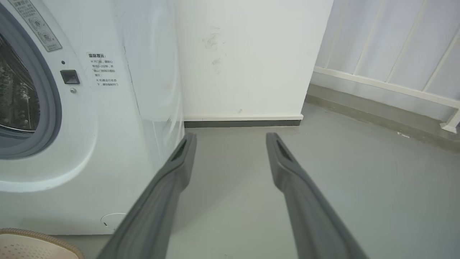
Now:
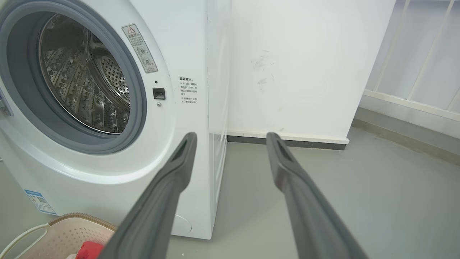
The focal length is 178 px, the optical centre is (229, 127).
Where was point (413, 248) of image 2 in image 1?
[360, 208]
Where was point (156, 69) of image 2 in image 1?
[59, 46]
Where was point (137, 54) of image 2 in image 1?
[30, 27]
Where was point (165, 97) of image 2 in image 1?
[79, 81]
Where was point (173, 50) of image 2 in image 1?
[72, 19]
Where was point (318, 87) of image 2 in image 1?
[272, 65]
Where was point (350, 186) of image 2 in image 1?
[305, 159]
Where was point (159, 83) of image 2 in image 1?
[67, 64]
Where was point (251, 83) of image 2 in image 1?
[204, 64]
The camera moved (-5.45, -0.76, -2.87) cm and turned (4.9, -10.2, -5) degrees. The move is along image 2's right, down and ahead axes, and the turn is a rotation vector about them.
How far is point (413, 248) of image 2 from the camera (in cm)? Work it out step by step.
Same point in image 1: (360, 208)
Lens distortion: too large to triangulate
Depth ~ 54.4 cm
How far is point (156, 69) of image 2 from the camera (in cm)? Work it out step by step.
Same point in image 1: (59, 46)
Lens distortion: too large to triangulate
Depth ~ 32.4 cm
